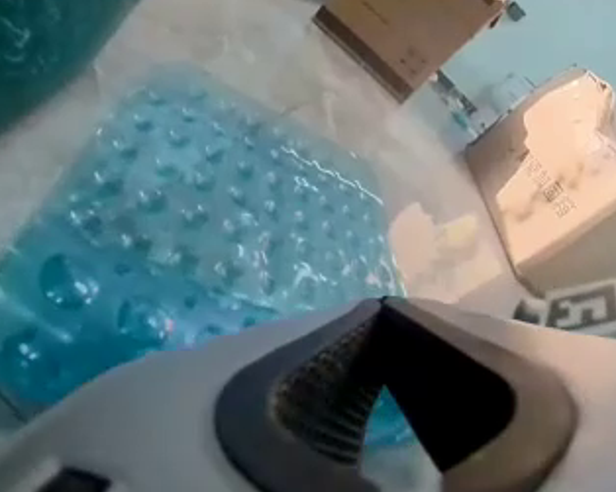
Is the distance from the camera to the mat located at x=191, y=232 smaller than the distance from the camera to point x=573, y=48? yes
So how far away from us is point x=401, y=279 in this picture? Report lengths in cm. roughly 40.9 cm
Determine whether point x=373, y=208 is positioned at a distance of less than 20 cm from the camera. no
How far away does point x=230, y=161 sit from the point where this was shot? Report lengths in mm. roughly 330 mm
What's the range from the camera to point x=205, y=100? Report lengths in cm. roughly 34.6 cm
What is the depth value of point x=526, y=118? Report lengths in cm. roughly 88.8 cm
